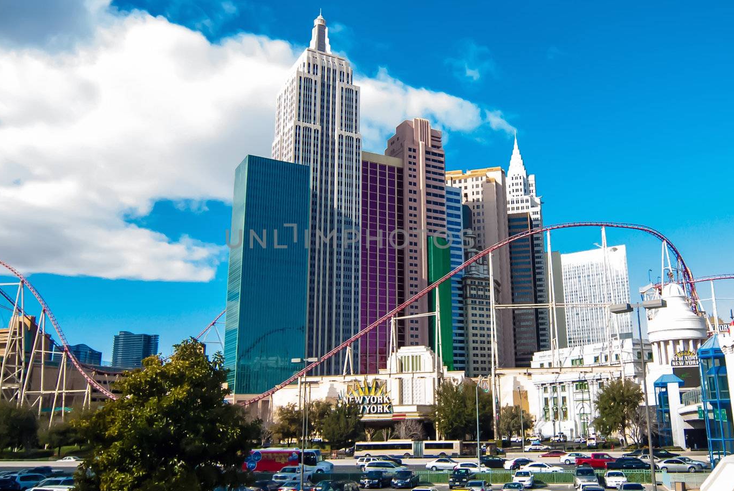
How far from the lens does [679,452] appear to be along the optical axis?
7257 centimetres

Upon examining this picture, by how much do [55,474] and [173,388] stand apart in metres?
31.2

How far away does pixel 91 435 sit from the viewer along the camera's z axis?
79.6 feet

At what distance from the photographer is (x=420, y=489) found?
116ft

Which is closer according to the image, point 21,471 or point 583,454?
point 21,471

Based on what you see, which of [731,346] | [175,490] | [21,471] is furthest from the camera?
[21,471]

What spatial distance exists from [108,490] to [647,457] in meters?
55.2

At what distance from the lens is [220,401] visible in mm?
25307

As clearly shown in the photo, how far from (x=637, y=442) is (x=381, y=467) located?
38.3m

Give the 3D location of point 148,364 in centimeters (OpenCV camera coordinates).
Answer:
(-830, 449, 2504)

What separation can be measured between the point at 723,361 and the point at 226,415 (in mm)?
40475

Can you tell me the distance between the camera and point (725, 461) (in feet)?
60.2

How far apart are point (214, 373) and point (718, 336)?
41350mm

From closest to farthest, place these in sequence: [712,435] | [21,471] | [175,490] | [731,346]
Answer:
[175,490], [731,346], [21,471], [712,435]

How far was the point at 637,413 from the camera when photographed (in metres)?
78.8

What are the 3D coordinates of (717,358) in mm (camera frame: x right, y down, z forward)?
(25900, 8334, 50149)

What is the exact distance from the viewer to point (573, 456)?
62.5 metres

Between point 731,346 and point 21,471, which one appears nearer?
point 731,346

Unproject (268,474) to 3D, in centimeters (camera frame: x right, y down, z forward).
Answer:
(-785, 1822, 5308)

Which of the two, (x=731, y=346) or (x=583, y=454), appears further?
(x=583, y=454)

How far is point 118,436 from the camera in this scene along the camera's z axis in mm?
23473

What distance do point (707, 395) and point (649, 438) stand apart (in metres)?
32.2

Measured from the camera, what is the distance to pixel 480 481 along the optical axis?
4057 centimetres
